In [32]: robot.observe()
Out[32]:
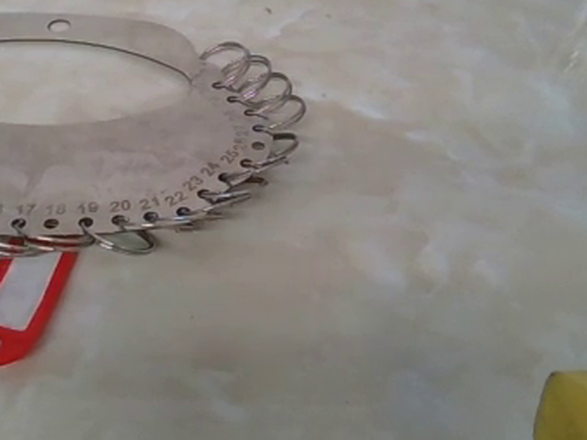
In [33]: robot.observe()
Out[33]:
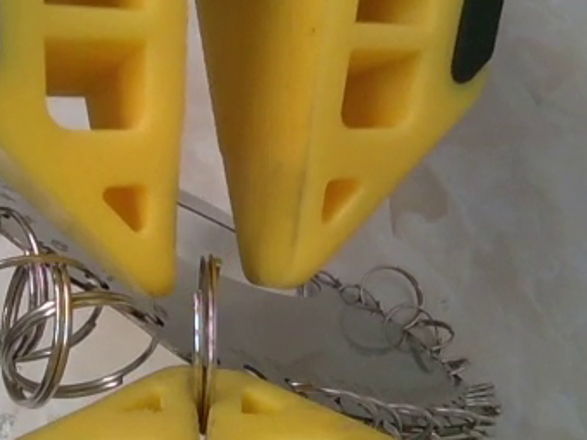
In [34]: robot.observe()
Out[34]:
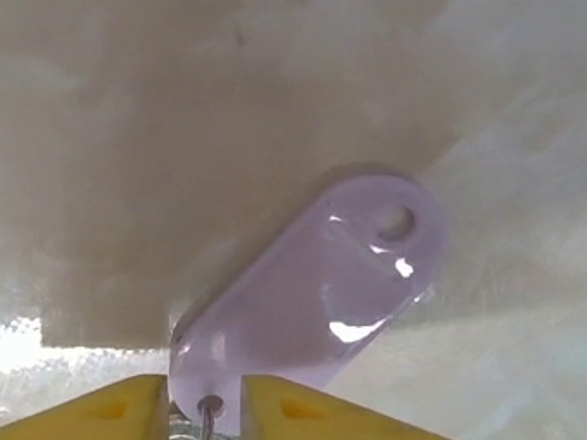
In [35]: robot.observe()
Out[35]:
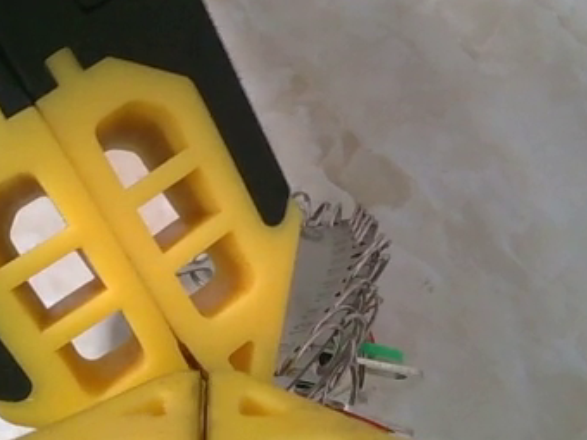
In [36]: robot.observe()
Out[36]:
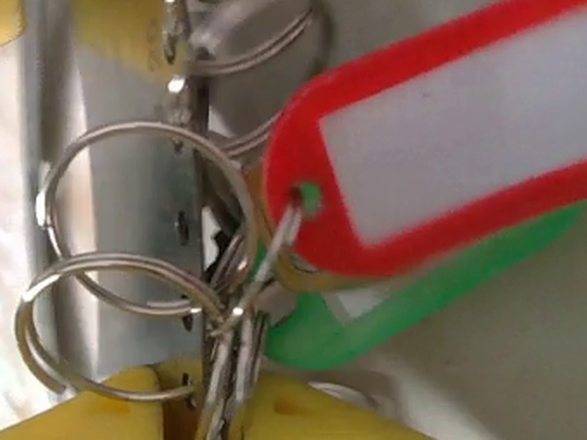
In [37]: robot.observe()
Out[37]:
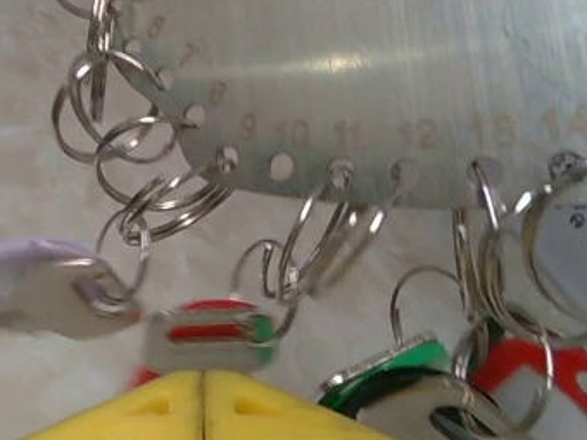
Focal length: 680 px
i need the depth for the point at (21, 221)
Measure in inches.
16.6
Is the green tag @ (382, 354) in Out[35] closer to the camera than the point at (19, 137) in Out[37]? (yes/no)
Yes
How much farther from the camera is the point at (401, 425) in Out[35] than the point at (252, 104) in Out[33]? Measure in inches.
5.9
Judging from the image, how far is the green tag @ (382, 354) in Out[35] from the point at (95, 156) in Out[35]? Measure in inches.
7.3
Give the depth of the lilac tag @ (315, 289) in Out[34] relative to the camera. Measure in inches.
4.1
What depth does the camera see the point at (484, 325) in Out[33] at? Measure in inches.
10.0
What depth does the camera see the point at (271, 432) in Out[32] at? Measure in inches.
7.0
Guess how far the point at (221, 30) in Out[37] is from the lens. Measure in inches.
4.2
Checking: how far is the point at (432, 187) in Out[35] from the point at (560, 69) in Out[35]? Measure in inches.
3.1
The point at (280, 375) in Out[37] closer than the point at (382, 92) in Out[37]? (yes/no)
No
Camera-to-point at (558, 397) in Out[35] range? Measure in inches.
9.9
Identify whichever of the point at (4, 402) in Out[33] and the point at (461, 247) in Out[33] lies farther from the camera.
point at (461, 247) in Out[33]
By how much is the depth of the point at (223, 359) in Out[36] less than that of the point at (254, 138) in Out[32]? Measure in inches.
6.0
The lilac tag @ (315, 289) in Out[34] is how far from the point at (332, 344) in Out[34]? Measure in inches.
0.4
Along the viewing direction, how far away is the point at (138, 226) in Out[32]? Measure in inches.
7.9
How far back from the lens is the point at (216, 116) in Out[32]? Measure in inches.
9.5
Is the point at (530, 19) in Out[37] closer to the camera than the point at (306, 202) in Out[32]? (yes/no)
Yes
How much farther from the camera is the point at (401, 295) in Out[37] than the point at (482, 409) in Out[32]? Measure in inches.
14.3
